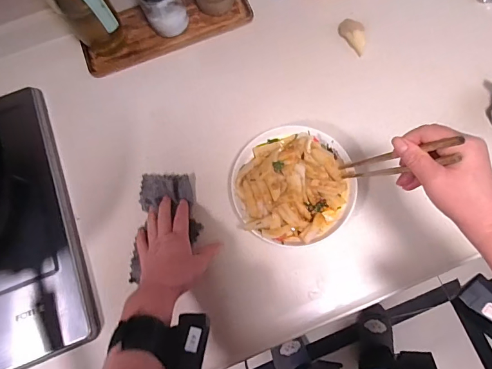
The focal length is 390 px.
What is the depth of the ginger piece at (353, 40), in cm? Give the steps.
Edges: (338, 25), (363, 53)
True span ≈ 6.3 cm
Span in the image = √((363 − 338)² + (53 − 25)²) = 38 px
Depth = focal length × true span ÷ span in the image = 390 × 6.3 ÷ 38 = 64.7 cm
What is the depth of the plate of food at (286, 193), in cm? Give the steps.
Edges: (230, 185), (357, 185)
True span ≈ 18.3 cm
Span in the image = 357 − 230 = 127 px
Depth = focal length × true span ÷ span in the image = 390 × 18.3 ÷ 127 = 56.2 cm
